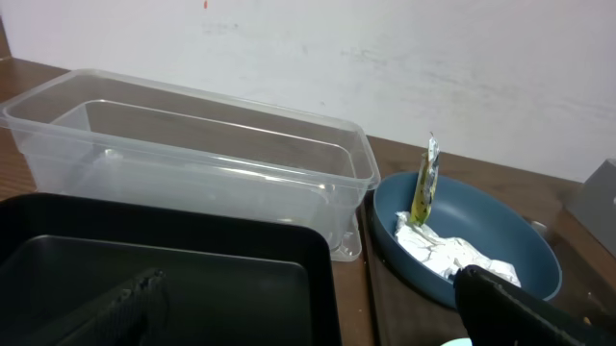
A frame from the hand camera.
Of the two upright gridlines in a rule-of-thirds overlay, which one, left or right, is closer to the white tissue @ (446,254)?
Right
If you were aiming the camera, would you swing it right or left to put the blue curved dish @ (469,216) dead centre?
Right
